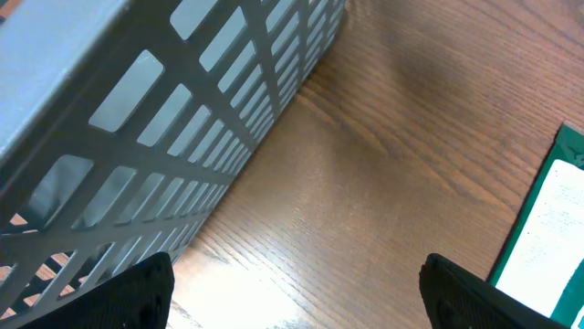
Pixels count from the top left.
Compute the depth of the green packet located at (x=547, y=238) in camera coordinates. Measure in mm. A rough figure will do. Around 272 mm.
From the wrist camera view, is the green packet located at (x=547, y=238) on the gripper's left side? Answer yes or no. No.
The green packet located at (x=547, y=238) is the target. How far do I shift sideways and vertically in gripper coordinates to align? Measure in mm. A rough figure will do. 236 mm to the right, then 109 mm down.
